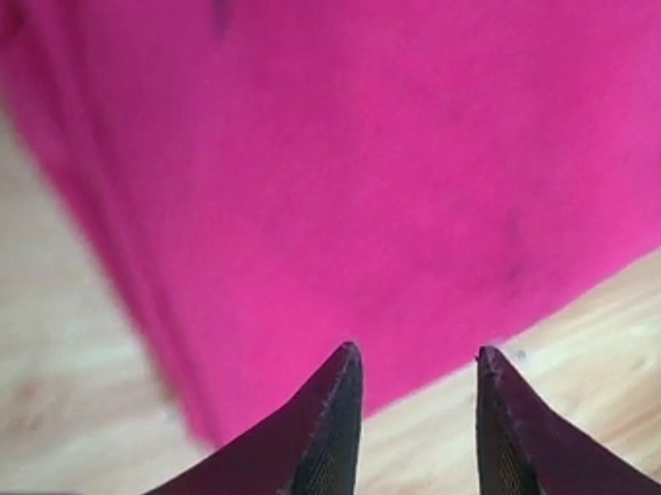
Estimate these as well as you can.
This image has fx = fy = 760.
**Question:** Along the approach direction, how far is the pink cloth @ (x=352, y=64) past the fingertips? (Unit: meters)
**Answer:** 0.101 meters

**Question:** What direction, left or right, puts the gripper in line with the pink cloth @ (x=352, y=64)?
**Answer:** Left

